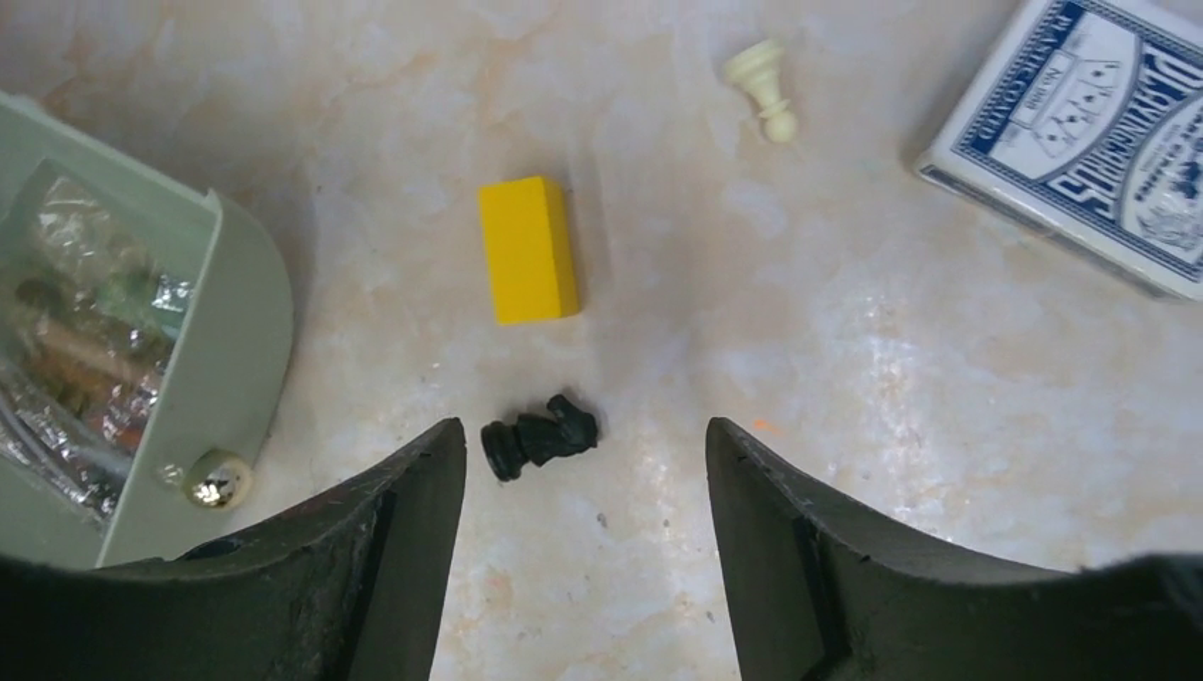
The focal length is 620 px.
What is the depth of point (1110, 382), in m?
0.203
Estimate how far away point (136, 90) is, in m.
0.270
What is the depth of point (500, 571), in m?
0.258
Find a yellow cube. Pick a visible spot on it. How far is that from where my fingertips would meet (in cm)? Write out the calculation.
Where the fingertips would meet: pixel (585, 429), depth ≈ 14.9 cm
Yellow cube: pixel (528, 248), depth ≈ 21.4 cm
Ahead = object depth - fingertip depth = 21.4 - 14.9 = 6.5 cm
Right of the fingertips ≈ -2.2 cm
Down from the fingertips ≈ -5.4 cm
Distance = √(ahead² + right² + down²) = √(6.5² + (-2.2)² + (-5.4)²) = 8.7 cm
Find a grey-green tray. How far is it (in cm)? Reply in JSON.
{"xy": [219, 240], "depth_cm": 18.0}
